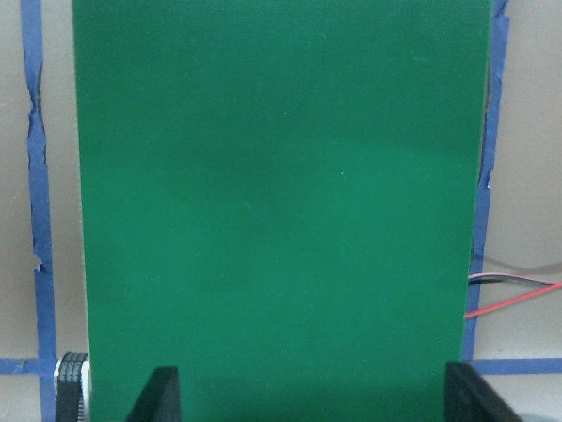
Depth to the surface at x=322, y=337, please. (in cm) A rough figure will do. 17 cm.
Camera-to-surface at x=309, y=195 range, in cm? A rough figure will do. 17 cm.
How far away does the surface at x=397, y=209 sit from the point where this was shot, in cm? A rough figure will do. 17 cm.
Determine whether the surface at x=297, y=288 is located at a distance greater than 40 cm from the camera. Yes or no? No.
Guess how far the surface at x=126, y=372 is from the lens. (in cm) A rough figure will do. 17 cm.
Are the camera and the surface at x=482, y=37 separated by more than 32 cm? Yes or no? No.
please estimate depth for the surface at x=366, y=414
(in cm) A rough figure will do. 18 cm.
